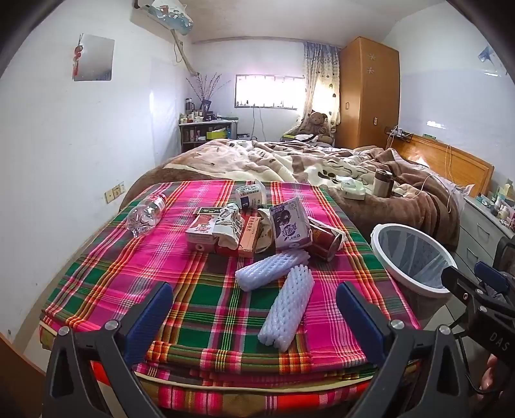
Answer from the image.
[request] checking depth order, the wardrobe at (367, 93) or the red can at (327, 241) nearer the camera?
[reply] The red can.
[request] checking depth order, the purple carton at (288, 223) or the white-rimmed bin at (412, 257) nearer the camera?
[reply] The purple carton.
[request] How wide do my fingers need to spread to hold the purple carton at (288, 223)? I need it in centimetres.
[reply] ~5.3 centimetres.
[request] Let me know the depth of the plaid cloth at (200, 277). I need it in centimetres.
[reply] ~27.1 centimetres.
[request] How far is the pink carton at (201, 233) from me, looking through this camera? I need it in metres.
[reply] ~0.303 metres.
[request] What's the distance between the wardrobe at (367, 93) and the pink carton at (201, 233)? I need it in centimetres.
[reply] ~233.4 centimetres.
